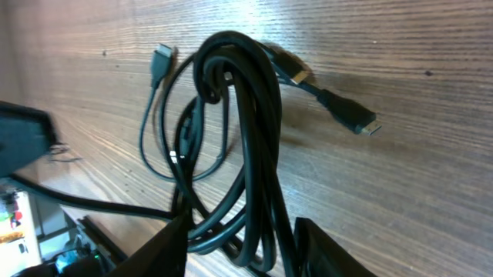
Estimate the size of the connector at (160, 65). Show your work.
True size ≈ 5.1 cm
Opposite edges: (154, 87), (166, 45)
Size in pixels = √((166 - 154)² + (87 - 45)²) = 44 px
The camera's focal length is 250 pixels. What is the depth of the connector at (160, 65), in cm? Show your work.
Depth = focal length × true size / size in pixels = 250 × 5.1 / 44 = 29.0 cm
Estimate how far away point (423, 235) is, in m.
0.155
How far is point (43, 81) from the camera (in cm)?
57.9
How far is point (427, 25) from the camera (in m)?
0.135
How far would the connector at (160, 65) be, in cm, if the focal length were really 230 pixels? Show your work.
Depth = focal length × true size / size in pixels = 230 × 5.1 / 44 = 26.7 cm
